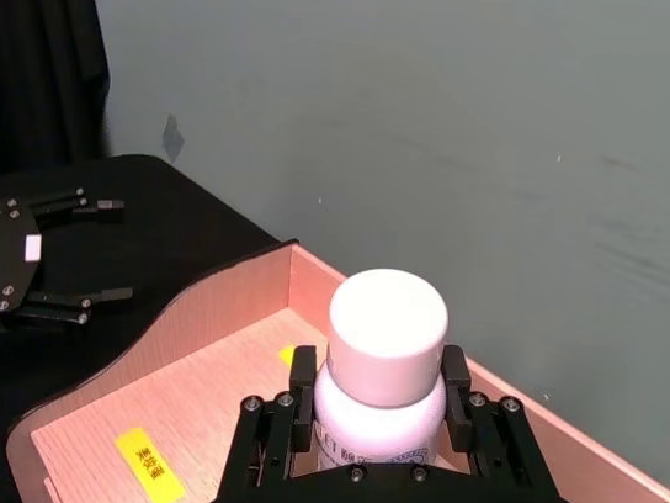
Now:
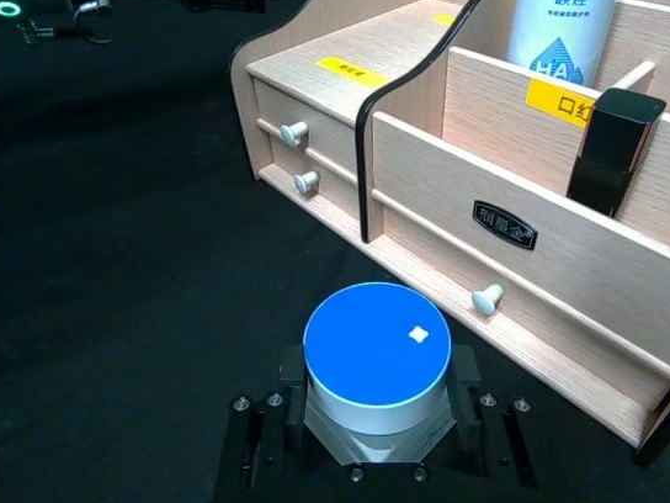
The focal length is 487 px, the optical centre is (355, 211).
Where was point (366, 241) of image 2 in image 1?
out of view
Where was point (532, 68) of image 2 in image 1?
out of view
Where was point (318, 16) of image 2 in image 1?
[141, 359]
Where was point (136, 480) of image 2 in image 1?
out of view
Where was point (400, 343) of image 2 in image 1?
out of view
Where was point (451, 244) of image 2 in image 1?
out of view
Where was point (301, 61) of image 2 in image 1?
[100, 431]
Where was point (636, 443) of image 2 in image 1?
out of view
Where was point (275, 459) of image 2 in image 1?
on the gripper
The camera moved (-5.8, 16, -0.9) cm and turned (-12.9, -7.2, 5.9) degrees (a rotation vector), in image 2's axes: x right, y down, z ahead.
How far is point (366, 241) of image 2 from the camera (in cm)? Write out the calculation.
Same point in image 1: out of view, so can't triangulate
Depth by eye ≈ 28.2 cm
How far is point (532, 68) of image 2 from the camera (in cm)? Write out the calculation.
Same point in image 1: out of view, so can't triangulate
Depth by eye ≈ 23.0 cm
